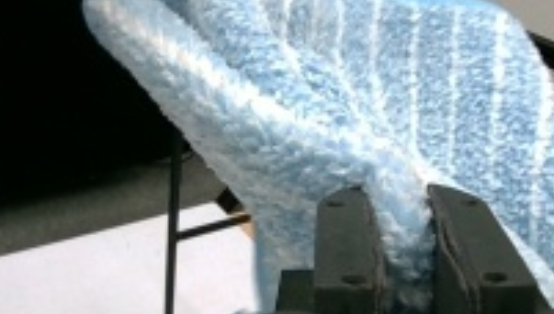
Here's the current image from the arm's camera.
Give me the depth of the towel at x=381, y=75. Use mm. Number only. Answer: 171
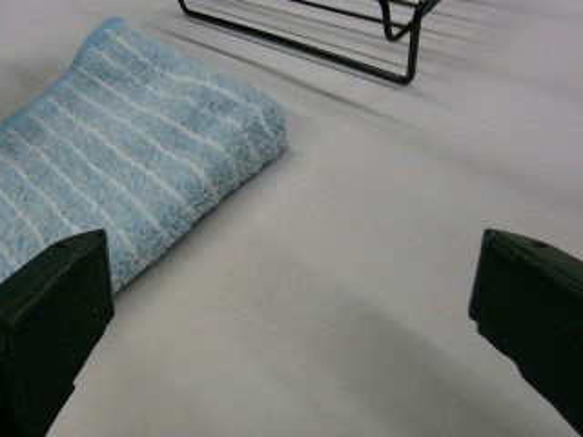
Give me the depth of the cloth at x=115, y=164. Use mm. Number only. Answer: 182
